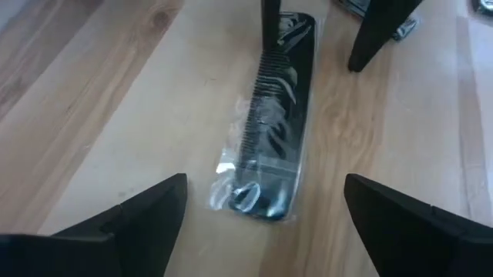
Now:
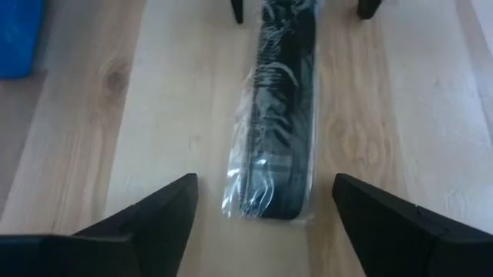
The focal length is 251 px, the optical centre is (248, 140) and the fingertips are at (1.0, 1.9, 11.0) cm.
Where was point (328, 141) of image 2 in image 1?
[321, 118]
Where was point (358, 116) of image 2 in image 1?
[353, 106]
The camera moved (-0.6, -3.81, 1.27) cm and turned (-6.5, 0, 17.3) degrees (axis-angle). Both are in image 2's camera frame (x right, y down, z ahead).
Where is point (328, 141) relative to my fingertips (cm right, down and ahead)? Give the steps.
Match in image 1: (321, 118)
Lens distortion: small
With the camera's turn undone = (321, 118) rotated by (6.5, 0, -17.3) degrees = (308, 68)
Disparity in y = 68 - 141 = -73 px
Pixels from centre = 68 - 140 = -72 px
Depth = (focal length * move down - pixels from centre * move ahead) / disparity = (251 * (-3.81) - (-72) * 1.27) / (-73) = (-956.31 - (-91.44)) / (-73) = -864.87 / (-73) = 11.8 cm
Right of the camera = (x - centre x) * depth / focal length = (328 - 248) * 11.8 / 251 = 3.8 cm
Down from the camera = (y - centre y) * depth / focal length = (141 - 140) * 11.8 / 251 = 0.0 cm
From the fingertips = (right, down, depth) - fingertips = (3.8, 0.0, 11.8) - (1.0, 1.9, 11.0) = (2.8, -1.9, 0.8) cm
Would the fingertips close on that exact spot? maybe
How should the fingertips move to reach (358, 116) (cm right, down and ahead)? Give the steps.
Match in image 1: (353, 106)
Lens distortion: small
With the camera's turn undone = (353, 106) rotated by (6.5, 0, -17.3) degrees = (336, 46)
Disparity in y = 46 - 116 = -70 px
Pixels from centre = 46 - 140 = -94 px
Depth = (focal length * move down - pixels from centre * move ahead) / disparity = (251 * (-3.81) - (-94) * 1.27) / (-70) = (-956.31 - (-119.38)) / (-70) = -836.93 / (-70) = 12.0 cm
Right of the camera = (x - centre x) * depth / focal length = (358 - 248) * 12.0 / 251 = 5.3 cm
Down from the camera = (y - centre y) * depth / focal length = (116 - 140) * 12.0 / 251 = -1.1 cm
From the fingertips = (right, down, depth) - fingertips = (5.3, -1.1, 12.0) - (1.0, 1.9, 11.0) = (4.3, -3.0, 1.0) cm
Would the fingertips close on that exact spot? no
